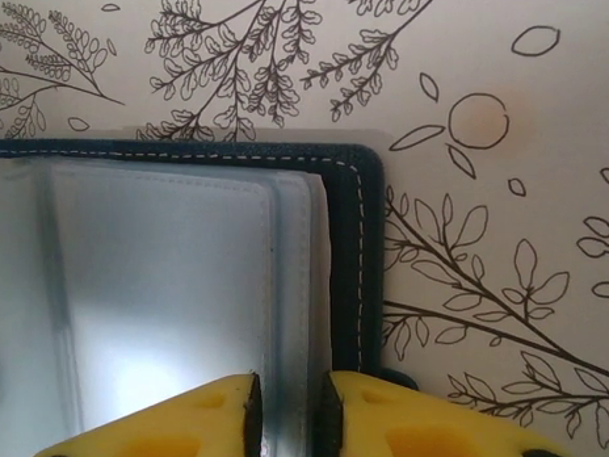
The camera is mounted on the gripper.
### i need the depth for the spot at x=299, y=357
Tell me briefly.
92 millimeters or so.

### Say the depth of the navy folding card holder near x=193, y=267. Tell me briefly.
About 98 millimeters from the camera.

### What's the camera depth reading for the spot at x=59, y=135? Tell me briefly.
118 millimeters, roughly.

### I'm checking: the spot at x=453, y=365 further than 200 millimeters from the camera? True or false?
False.

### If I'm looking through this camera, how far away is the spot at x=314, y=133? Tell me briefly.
Roughly 91 millimeters.

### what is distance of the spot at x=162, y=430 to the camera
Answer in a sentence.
It's roughly 72 millimeters from the lens.

